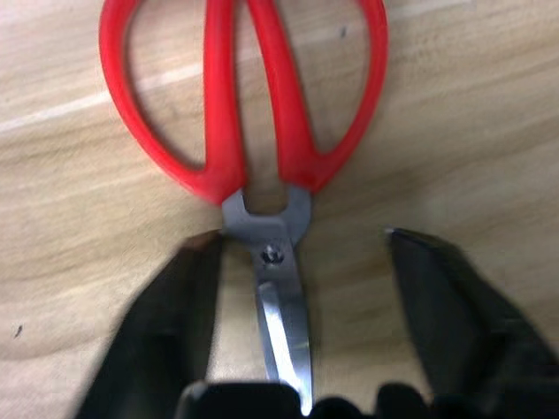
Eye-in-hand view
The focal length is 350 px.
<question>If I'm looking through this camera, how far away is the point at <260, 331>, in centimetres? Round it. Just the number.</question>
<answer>11</answer>
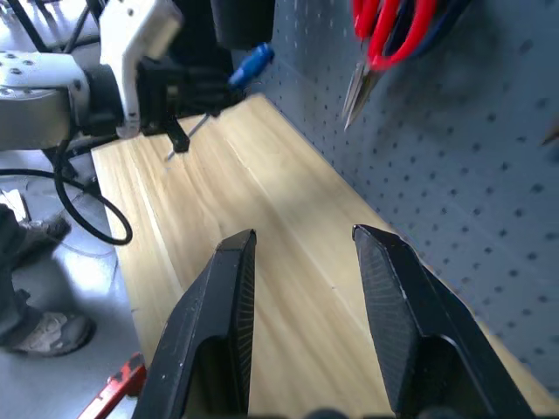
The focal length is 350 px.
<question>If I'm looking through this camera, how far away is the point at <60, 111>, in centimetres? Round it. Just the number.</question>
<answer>24</answer>
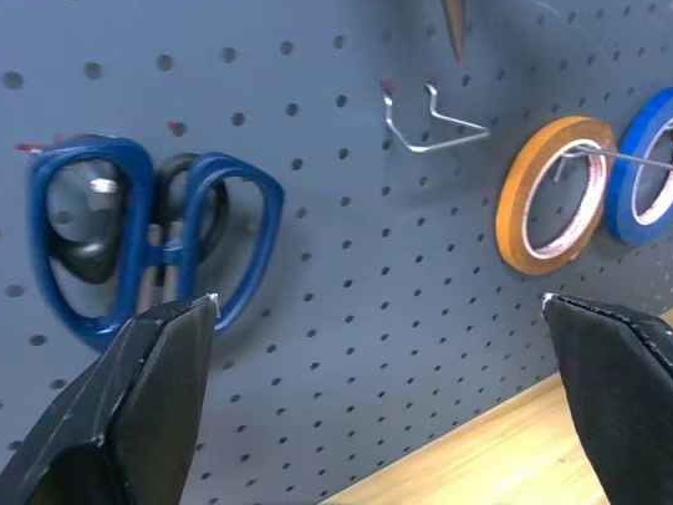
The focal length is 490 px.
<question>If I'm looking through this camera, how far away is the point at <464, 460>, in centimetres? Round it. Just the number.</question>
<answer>38</answer>
